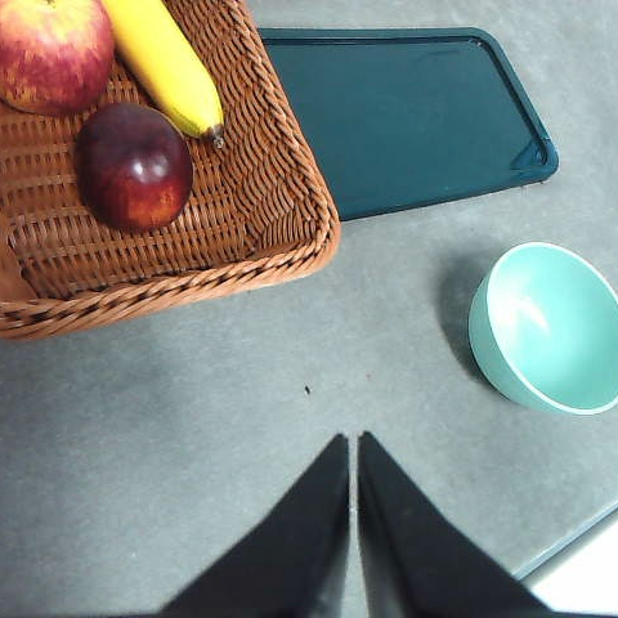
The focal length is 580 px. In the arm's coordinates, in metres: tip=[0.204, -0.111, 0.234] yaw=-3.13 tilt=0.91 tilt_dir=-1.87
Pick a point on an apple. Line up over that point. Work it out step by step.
Apple: at (41, 53)
Going straight down, the gripper lands at: (208, 555)
Error right in the image: about -0.119 m
Error up in the image: about 0.222 m
Image right, in the arm's axes = (cos(yaw), sin(yaw)) = (cos(-3.13), sin(-3.13)) = (-1.000, -0.012)
Image up, in the arm's axes = (-sin(yaw), cos(yaw)) = (0.012, -1.000)
Move = error right * image right + error up * image up = -0.119 * (-1.000, -0.012) + 0.222 * (0.012, -1.000) = (0.122, -0.221) m
Goal = tip + move = (0.204, -0.111) + (0.122, -0.221) = (0.326, -0.332) m
Distance to move = sqrt(0.122^2 + (-0.221)^2) = 0.252 m
Lined up before moving (within 0.02 m)? 0.252 >= 0.02, so no
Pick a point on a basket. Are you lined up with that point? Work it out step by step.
Basket: at (269, 256)
Going straight down, the gripper lands at: (208, 555)
Error right in the image: about 0.007 m
Error up in the image: about 0.141 m
Image right, in the arm's axes = (cos(yaw), sin(yaw)) = (cos(-3.13), sin(-3.13)) = (-1.000, -0.012)
Image up, in the arm's axes = (-sin(yaw), cos(yaw)) = (0.012, -1.000)
Move = error right * image right + error up * image up = 0.007 * (-1.000, -0.012) + 0.141 * (0.012, -1.000) = (-0.005, -0.141) m
Goal = tip + move = (0.204, -0.111) + (-0.005, -0.141) = (0.199, -0.252) m
Distance to move = sqrt((-0.005)^2 + (-0.141)^2) = 0.141 m
Lined up (within 0.02 m)? 0.141 >= 0.02, so no
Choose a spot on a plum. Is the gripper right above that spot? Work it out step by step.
Plum: at (134, 168)
Going straight down, the gripper lands at: (208, 555)
Error right in the image: about -0.066 m
Error up in the image: about 0.170 m
Image right, in the arm's axes = (cos(yaw), sin(yaw)) = (cos(-3.13), sin(-3.13)) = (-1.000, -0.012)
Image up, in the arm's axes = (-sin(yaw), cos(yaw)) = (0.012, -1.000)
Move = error right * image right + error up * image up = -0.066 * (-1.000, -0.012) + 0.170 * (0.012, -1.000) = (0.068, -0.169) m
Goal = tip + move = (0.204, -0.111) + (0.068, -0.169) = (0.272, -0.280) m
Distance to move = sqrt(0.068^2 + (-0.169)^2) = 0.182 m
Lined up (within 0.02 m)? 0.182 >= 0.02, so no
